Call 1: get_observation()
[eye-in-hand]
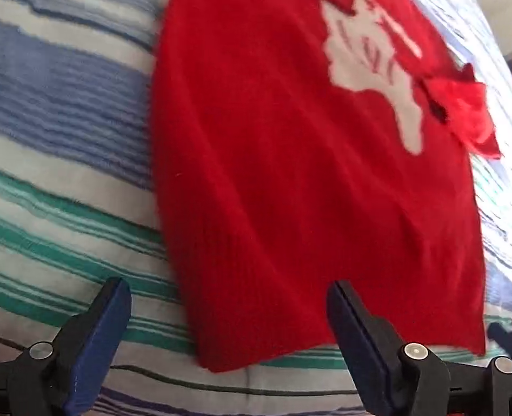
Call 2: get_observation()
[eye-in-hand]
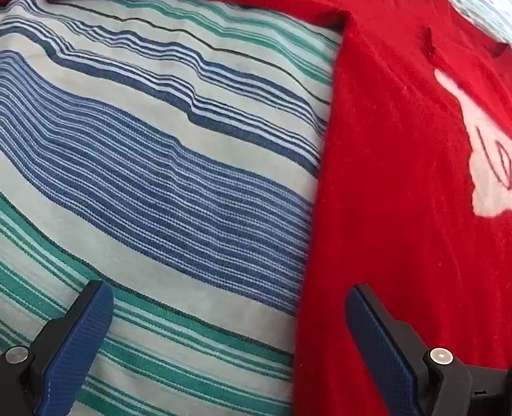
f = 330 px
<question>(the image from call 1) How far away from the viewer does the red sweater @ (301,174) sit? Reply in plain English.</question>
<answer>17.0 cm from the camera.</answer>
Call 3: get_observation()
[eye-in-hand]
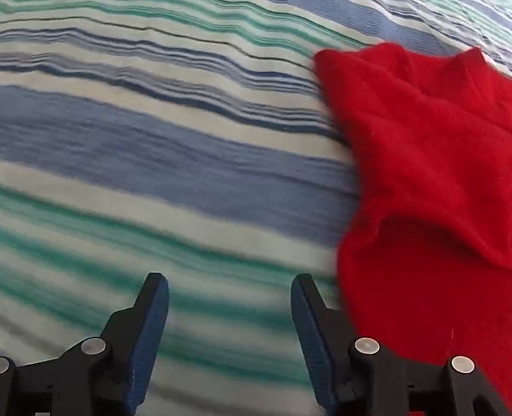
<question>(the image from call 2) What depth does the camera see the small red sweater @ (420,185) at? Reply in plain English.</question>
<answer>Close to 17.3 cm.</answer>
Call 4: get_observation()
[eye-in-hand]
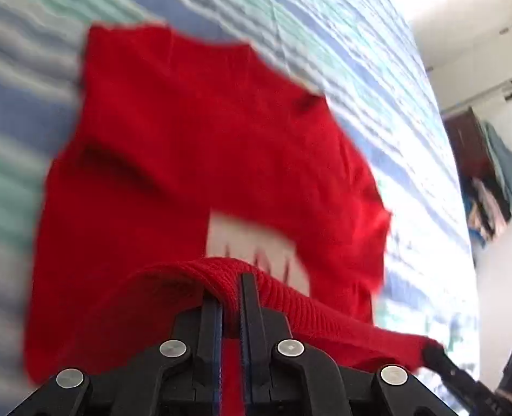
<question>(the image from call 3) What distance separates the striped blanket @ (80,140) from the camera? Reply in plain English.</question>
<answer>Looks like 15.5 cm.</answer>
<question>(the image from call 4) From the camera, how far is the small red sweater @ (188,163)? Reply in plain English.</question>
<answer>About 27.5 cm from the camera.</answer>
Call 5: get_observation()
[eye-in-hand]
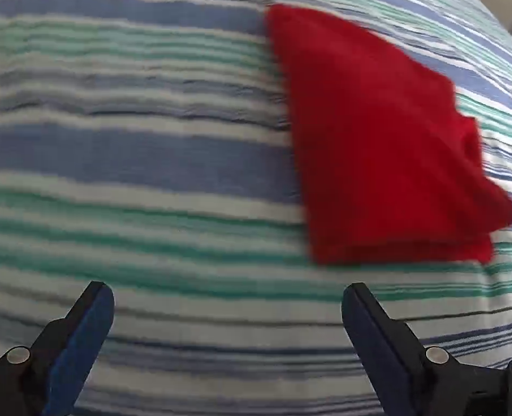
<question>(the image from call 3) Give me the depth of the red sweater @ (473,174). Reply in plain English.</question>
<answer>The red sweater @ (473,174) sits about 18.4 cm away.</answer>
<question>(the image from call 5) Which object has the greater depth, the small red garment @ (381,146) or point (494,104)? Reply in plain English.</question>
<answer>point (494,104)</answer>
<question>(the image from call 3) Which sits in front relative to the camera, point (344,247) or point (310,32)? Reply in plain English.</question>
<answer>The nearer one is point (344,247).</answer>
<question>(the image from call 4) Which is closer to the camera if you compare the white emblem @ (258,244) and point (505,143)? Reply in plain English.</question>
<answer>The white emblem @ (258,244) is nearer the lens.</answer>
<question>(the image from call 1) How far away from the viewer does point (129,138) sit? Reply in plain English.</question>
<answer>It's about 12.8 cm away.</answer>
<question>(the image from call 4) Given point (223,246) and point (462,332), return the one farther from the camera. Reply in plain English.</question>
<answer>Point (462,332) is further away.</answer>
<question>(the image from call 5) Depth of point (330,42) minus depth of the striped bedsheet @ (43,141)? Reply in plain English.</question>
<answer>8.1 cm more distance.</answer>
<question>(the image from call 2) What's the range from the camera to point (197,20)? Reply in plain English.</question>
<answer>Roughly 18.4 cm.</answer>
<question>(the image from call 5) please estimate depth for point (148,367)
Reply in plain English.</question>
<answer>It's 15.4 cm away.</answer>
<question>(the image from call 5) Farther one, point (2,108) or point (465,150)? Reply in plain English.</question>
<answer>Farther: point (465,150)</answer>
